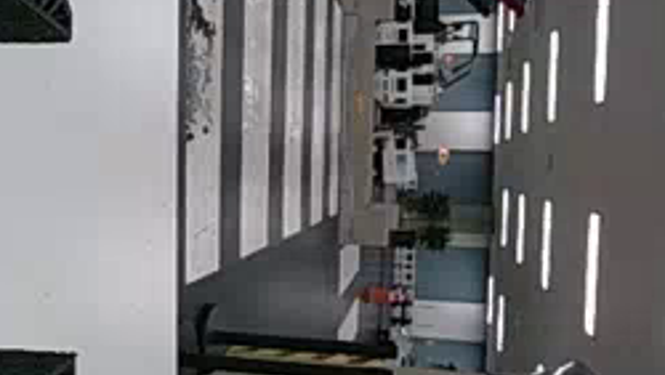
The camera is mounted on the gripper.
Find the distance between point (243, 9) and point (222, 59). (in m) Somewhere around 0.46 m.
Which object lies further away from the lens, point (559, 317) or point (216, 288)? Point (559, 317) is deeper.
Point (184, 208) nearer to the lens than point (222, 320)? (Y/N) Y.
